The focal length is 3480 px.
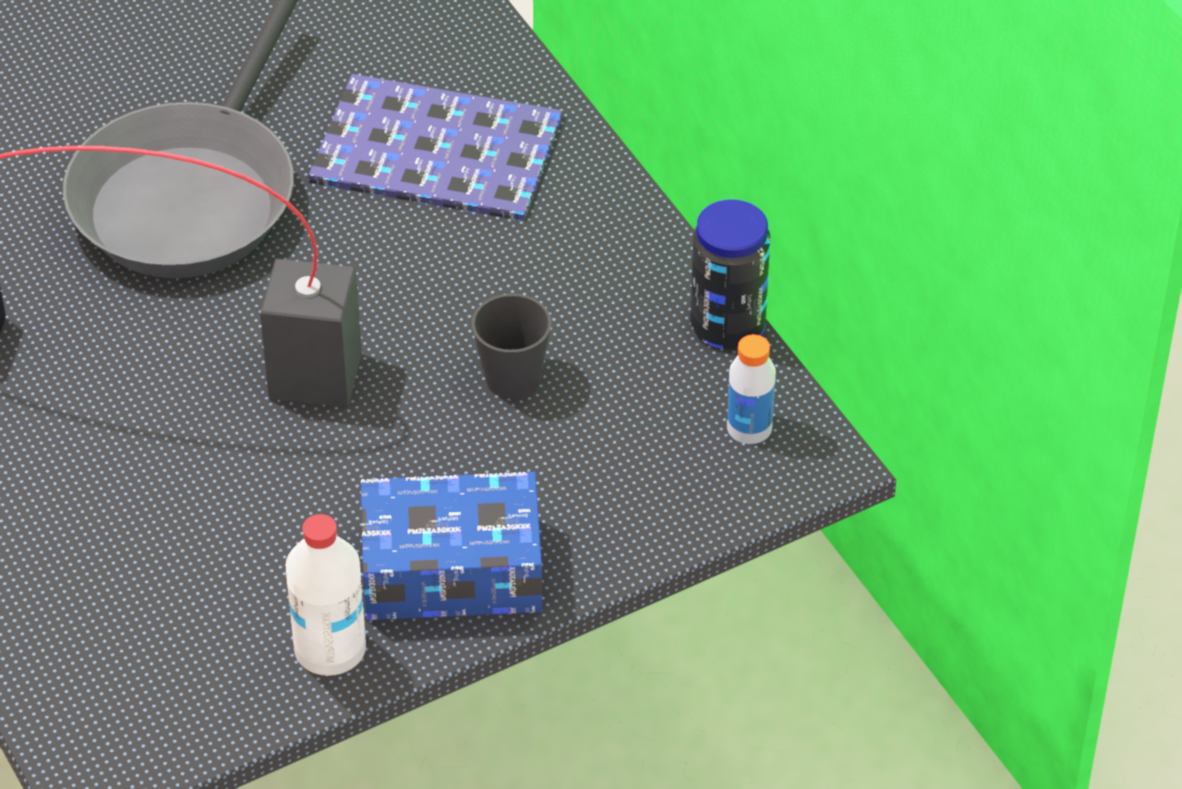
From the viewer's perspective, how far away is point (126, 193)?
3680 millimetres

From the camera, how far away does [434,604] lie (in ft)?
10.809

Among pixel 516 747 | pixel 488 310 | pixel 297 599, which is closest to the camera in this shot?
pixel 297 599

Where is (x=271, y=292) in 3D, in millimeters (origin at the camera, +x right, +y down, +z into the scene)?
(-312, -100, 3413)

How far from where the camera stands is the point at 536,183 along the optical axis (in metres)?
3.695

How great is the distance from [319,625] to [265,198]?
63.6cm

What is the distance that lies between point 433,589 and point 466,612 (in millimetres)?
48

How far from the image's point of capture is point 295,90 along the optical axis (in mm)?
3791

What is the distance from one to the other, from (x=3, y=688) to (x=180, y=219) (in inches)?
24.45

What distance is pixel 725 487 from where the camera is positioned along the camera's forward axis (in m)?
3.417

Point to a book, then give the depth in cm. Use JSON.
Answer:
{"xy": [436, 147], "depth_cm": 371.6}

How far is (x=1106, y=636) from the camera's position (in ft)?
12.598

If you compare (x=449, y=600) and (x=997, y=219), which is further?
(x=997, y=219)

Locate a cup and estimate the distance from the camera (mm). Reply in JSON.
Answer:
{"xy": [512, 343], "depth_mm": 3513}

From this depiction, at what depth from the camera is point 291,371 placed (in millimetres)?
3455

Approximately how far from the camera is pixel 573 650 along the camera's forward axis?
14.199ft

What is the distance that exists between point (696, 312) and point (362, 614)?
1.678ft

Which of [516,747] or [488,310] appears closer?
[488,310]

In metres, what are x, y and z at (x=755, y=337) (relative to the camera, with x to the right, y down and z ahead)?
(0.160, -0.055, 3.388)
